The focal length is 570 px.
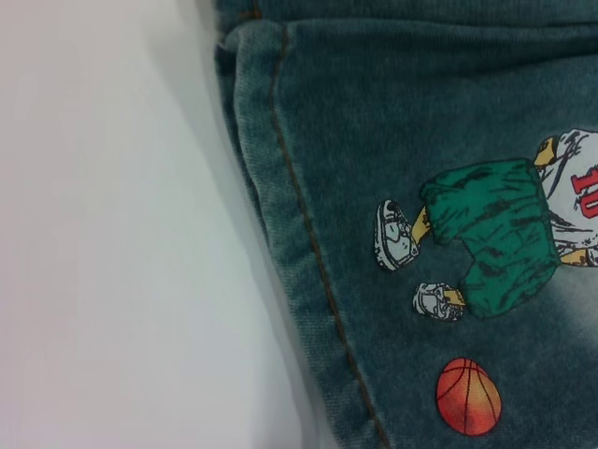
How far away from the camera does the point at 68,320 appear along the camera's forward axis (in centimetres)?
16.0

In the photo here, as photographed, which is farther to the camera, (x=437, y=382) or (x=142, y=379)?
(x=437, y=382)

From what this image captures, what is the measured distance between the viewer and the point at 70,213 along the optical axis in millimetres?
162

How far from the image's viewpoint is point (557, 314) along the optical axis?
0.235 m

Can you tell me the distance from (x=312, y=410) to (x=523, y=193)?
0.122m

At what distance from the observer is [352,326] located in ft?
0.631

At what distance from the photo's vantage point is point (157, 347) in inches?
6.63

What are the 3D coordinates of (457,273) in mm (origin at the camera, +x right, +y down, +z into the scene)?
(62, 17, 216)

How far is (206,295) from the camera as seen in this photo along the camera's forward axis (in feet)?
0.576

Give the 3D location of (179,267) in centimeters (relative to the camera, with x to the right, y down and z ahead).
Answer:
(-3.4, 1.2, 17.3)

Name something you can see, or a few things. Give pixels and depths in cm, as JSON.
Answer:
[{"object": "hem", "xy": [297, 241], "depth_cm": 18.8}]

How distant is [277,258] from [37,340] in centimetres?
7.4

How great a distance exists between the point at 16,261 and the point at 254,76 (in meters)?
0.089

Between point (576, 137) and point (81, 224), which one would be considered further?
point (576, 137)

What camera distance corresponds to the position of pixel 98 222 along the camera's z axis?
0.541 ft

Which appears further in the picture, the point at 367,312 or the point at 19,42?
the point at 367,312

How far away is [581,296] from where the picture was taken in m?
0.241

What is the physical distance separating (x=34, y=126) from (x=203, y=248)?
0.192 feet
